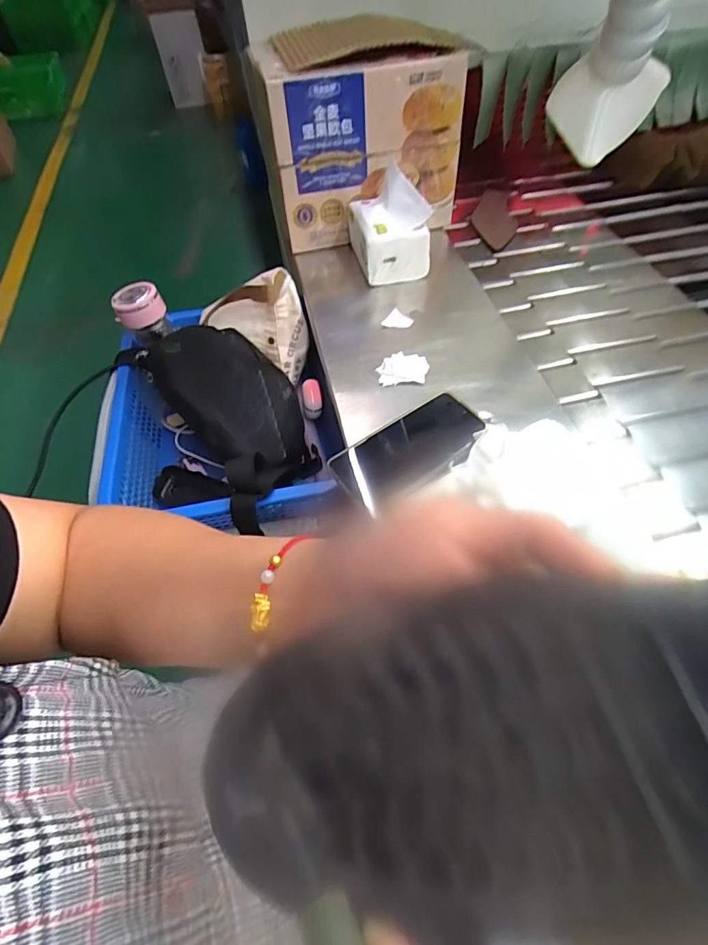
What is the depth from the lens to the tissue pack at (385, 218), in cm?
68.0
